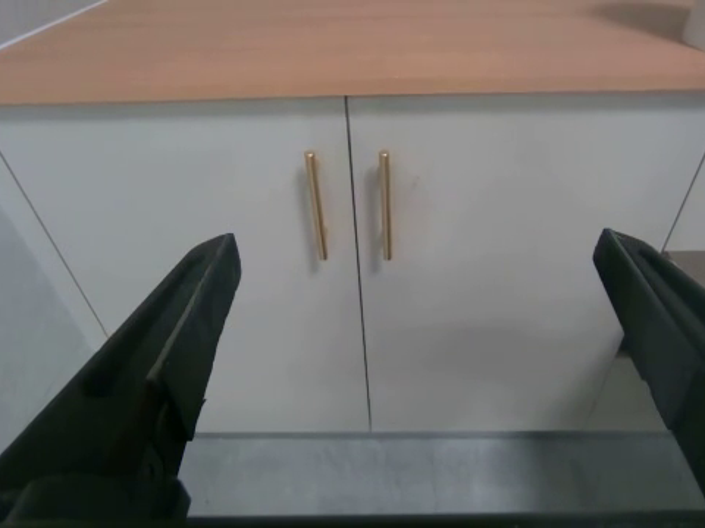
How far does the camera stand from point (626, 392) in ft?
2.706

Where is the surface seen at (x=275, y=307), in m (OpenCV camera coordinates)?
(-0.111, 0.064, 0.723)

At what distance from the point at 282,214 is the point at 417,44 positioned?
0.265 meters

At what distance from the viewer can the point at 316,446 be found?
3.403ft

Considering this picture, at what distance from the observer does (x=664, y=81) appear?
46.1cm

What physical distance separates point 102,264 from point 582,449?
0.968m

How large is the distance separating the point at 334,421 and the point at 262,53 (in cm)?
65.3

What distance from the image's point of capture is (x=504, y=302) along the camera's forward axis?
0.694 metres

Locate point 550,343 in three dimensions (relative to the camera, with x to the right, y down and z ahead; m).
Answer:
(0.322, 0.129, 0.748)

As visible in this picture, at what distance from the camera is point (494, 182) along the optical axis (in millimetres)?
564

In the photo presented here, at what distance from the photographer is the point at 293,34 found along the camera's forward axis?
0.642m

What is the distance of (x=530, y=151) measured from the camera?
1.752ft

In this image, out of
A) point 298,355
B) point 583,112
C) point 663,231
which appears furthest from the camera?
point 298,355

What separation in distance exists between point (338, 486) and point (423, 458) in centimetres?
18.6

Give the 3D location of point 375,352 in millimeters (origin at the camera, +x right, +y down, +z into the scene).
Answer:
(41, 145, 779)

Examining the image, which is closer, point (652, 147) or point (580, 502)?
point (652, 147)

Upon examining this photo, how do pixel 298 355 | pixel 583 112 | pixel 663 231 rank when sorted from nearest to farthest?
pixel 583 112
pixel 663 231
pixel 298 355

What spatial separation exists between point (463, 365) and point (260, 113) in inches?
20.29

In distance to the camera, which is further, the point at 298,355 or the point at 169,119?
the point at 298,355

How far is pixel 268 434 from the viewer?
3.495 feet

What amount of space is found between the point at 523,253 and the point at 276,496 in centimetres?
70.9

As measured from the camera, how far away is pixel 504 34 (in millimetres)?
606

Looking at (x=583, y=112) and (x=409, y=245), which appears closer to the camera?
(x=583, y=112)
